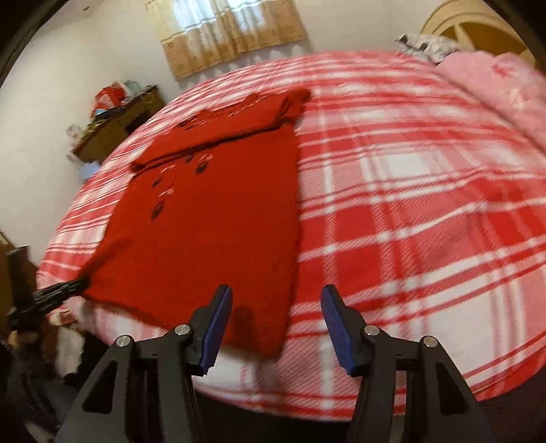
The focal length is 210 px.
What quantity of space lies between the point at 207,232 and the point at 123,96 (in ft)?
9.025

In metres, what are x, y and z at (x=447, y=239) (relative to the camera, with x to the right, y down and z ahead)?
(0.120, 0.003, 0.109)

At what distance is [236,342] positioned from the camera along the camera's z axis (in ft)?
0.422

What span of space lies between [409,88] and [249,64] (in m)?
2.022

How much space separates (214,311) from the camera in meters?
0.089

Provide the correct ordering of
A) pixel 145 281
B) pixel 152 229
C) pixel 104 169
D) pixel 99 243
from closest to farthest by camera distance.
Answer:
pixel 145 281 → pixel 152 229 → pixel 99 243 → pixel 104 169

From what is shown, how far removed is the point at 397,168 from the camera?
0.169m

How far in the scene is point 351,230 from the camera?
0.492 ft

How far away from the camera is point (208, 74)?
1.722 meters

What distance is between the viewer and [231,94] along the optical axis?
57.3 cm

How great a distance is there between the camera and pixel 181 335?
7.0 centimetres

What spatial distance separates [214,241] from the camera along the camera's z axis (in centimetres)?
18.7

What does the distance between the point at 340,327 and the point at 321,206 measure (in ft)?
0.377

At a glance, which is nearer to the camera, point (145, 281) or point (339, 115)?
point (145, 281)

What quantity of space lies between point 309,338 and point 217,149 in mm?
298

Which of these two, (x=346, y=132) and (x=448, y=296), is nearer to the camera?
(x=448, y=296)

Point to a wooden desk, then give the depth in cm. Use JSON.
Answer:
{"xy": [119, 126], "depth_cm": 141.6}

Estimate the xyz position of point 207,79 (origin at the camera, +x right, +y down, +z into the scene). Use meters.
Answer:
(-0.747, -1.740, 1.781)
